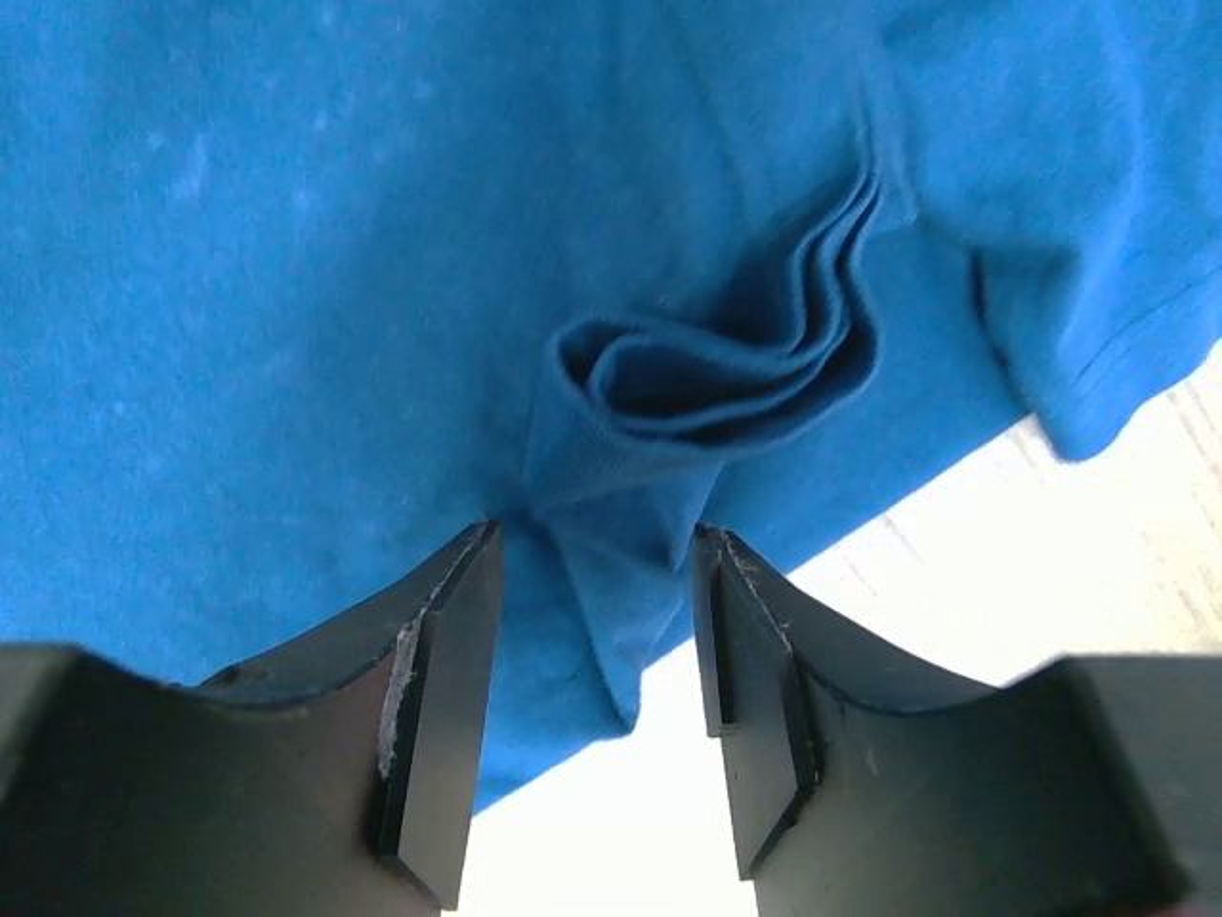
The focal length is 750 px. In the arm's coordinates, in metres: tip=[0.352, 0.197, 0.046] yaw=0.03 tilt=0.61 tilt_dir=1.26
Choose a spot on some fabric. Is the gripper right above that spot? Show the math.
Fabric: at (371, 276)
Spot straight below the gripper: (599, 547)
Offset right in the image ≈ -0.039 m
Offset up in the image ≈ 0.053 m
Image right, in the arm's axes = (cos(yaw), sin(yaw)) = (cos(0.03), sin(0.03)) = (1.000, 0.030)
Image up, in the arm's axes = (-sin(yaw), cos(yaw)) = (-0.030, 1.000)
Move = offset right × image right + offset up × image up = -0.039 × (1.000, 0.030) + 0.053 × (-0.030, 1.000) = (-0.041, 0.052) m
Goal = tip + move = (0.352, 0.197) + (-0.041, 0.052) = (0.311, 0.249) m
Distance to move = √((-0.041)² + 0.052²) = 0.066 m
Lined up (within 0.02 m)? 0.066 ≥ 0.02, so no
